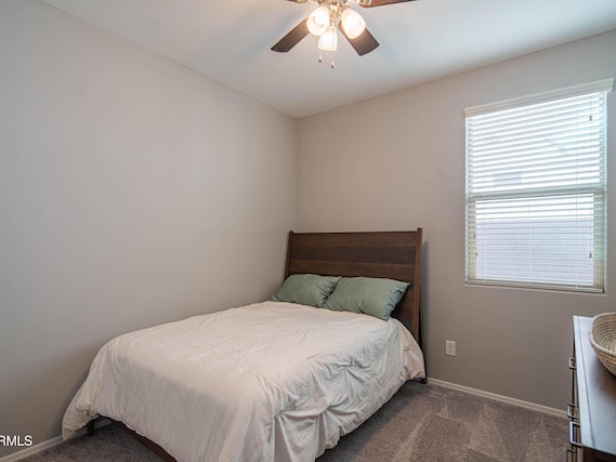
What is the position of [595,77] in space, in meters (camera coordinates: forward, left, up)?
(2.22, -1.94, 1.04)

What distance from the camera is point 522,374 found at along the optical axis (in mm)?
2427

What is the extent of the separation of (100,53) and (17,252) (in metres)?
1.37

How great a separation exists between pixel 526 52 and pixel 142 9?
2.68m

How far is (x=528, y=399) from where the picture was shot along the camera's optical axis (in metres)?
2.40

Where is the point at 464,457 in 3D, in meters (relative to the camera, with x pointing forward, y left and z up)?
(1.84, -0.89, -1.28)

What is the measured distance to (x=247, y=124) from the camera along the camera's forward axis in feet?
10.4

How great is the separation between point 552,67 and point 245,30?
2.20 metres

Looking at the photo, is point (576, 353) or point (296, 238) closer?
point (576, 353)

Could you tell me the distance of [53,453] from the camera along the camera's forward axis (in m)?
1.85

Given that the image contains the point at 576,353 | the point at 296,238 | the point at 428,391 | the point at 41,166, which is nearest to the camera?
the point at 576,353

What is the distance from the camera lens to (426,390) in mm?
2698

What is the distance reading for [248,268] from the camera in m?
3.18

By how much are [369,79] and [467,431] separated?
9.06ft

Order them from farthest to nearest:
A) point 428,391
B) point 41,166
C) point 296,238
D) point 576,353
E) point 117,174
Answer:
point 296,238 > point 428,391 > point 117,174 > point 41,166 > point 576,353

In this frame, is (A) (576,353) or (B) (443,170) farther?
(B) (443,170)

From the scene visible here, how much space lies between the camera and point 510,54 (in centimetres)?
246

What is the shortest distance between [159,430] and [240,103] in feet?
8.85

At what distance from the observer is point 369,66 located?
2.62 m

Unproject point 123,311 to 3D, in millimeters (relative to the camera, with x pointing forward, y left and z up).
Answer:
(2239, 1295, -563)

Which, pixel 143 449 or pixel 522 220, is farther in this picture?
pixel 522 220

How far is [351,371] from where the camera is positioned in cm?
189

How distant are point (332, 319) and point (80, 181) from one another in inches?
77.4
